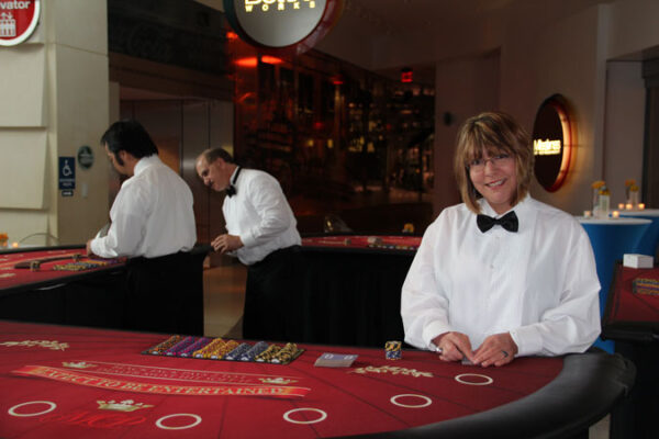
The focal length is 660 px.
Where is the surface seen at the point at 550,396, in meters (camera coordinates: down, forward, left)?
(0.40, 1.47, -0.50)

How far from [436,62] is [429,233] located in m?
12.7

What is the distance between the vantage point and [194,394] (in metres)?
1.54

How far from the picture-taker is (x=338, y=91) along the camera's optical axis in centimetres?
1350

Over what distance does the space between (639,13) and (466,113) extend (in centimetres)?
584

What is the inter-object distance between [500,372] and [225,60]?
8893 millimetres

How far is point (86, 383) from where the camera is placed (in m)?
1.63

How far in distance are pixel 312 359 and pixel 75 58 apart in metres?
5.12

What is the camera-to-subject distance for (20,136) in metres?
5.95

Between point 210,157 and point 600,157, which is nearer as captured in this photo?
point 210,157

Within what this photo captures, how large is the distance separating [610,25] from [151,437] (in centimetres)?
892

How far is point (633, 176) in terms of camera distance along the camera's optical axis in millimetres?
8992

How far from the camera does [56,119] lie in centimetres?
588

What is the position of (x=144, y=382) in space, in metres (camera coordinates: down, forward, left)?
(0.41, 1.64, 0.46)

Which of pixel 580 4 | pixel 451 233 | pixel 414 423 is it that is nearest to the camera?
pixel 414 423

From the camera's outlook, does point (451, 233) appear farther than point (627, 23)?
No

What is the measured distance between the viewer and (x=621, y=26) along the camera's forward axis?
27.6ft

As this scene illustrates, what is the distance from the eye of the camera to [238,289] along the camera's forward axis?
863 cm

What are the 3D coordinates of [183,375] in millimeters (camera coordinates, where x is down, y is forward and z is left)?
(405, 1698, 377)

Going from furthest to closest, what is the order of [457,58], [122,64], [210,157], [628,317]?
1. [457,58]
2. [122,64]
3. [210,157]
4. [628,317]

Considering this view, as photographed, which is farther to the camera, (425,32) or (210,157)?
(425,32)

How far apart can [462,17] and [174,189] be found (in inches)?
408

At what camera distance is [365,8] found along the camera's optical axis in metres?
12.1
